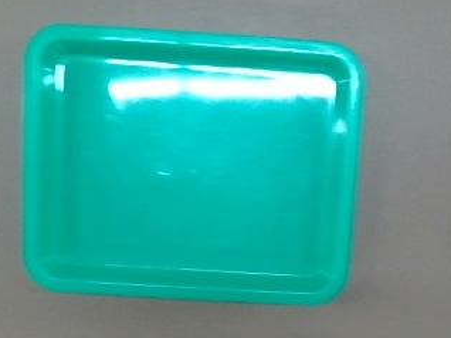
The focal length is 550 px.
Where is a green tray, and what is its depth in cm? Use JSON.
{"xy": [192, 156], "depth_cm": 57.6}
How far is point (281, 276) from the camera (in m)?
0.596
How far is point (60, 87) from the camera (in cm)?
55.7
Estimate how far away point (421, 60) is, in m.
0.568
